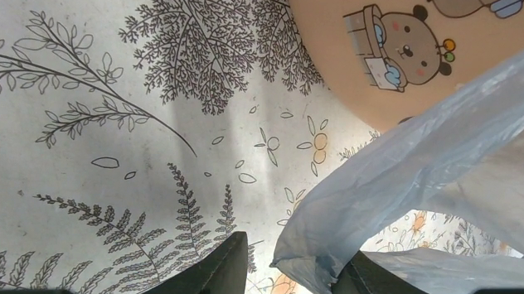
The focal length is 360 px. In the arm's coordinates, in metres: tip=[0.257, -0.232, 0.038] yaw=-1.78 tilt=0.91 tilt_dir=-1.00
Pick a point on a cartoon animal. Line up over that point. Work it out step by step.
Cartoon animal: at (399, 48)
Spot straight below the gripper: (251, 218)
Gap right in the picture ≈ 0.031 m
Gap up in the picture ≈ 0.073 m
Picture right, in the arm's axes = (cos(yaw), sin(yaw)) = (cos(-1.78), sin(-1.78)) = (-0.208, -0.978)
Picture up, in the arm's axes = (-sin(yaw), cos(yaw)) = (0.978, -0.208)
Move = gap right × picture right + gap up × picture up = 0.031 × (-0.208, -0.978) + 0.073 × (0.978, -0.208) = (0.065, -0.046) m
New position = tip + move = (0.257, -0.232) + (0.065, -0.046) = (0.322, -0.278) m
Length of the move = √(0.065² + (-0.046)²) = 0.080 m
Lined up already (within 0.02 m)? 0.080 ≥ 0.02, so no
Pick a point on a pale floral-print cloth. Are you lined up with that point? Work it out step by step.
Pale floral-print cloth: at (147, 125)
Spot straight below the gripper: (251, 218)
Gap right in the picture ≈ -0.043 m
Gap up in the picture ≈ 0.046 m
Picture right, in the arm's axes = (cos(yaw), sin(yaw)) = (cos(-1.78), sin(-1.78)) = (-0.208, -0.978)
Picture up, in the arm's axes = (-sin(yaw), cos(yaw)) = (0.978, -0.208)
Move = gap right × picture right + gap up × picture up = -0.043 × (-0.208, -0.978) + 0.046 × (0.978, -0.208) = (0.054, 0.032) m
New position = tip + move = (0.257, -0.232) + (0.054, 0.032) = (0.311, -0.200) m
Length of the move = √(0.054² + 0.032²) = 0.063 m
Lined up (within 0.02 m)? 0.063 ≥ 0.02, so no
